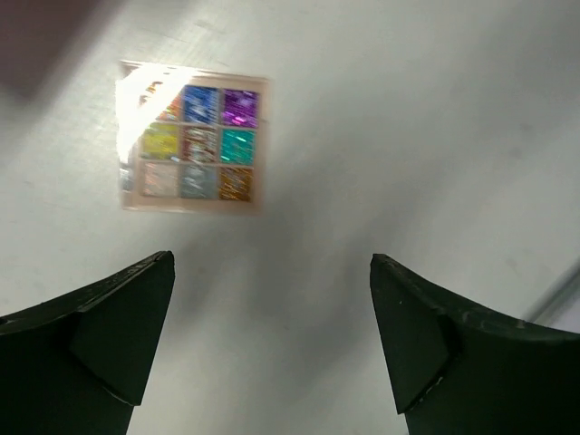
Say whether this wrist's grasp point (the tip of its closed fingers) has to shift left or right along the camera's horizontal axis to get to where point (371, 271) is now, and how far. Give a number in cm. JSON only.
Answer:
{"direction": "right", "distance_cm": 4.2}

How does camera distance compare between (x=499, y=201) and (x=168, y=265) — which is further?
(x=499, y=201)

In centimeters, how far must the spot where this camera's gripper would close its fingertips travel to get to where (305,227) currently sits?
5.9

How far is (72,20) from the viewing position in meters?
0.16

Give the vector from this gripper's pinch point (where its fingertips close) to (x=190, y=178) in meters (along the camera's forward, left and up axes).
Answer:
(0.035, 0.043, 0.039)

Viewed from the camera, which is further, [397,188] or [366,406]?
[366,406]

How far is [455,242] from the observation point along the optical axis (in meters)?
0.23

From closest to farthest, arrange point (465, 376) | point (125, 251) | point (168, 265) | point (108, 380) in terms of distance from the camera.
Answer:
point (465, 376), point (108, 380), point (168, 265), point (125, 251)

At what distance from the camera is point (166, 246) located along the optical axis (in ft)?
0.63

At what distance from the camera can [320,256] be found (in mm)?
210

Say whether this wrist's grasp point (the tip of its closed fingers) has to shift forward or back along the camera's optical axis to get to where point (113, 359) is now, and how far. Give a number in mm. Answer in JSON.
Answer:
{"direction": "back", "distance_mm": 51}

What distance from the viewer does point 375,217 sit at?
0.21 metres

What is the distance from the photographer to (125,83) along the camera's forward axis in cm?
17.0

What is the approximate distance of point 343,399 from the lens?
0.24 m

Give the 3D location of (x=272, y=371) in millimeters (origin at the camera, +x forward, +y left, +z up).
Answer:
(223, 7, -94)

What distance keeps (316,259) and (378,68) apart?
111mm

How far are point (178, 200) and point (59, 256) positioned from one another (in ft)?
0.23

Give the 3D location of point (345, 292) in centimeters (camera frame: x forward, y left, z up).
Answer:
(21.9, -3.9, -4.4)

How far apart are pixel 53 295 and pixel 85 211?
0.05 m

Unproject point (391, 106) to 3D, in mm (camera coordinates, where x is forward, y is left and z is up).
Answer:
(196, -60, 63)

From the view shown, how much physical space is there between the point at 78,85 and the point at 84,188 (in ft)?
0.16

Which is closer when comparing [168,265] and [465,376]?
[465,376]

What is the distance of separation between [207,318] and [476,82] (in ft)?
0.68

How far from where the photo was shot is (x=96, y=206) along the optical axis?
0.18 metres

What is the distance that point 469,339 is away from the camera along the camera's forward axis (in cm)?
6.9

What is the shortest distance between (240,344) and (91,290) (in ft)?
0.43

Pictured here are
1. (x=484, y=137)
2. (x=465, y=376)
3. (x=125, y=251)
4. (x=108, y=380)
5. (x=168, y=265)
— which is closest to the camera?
(x=465, y=376)
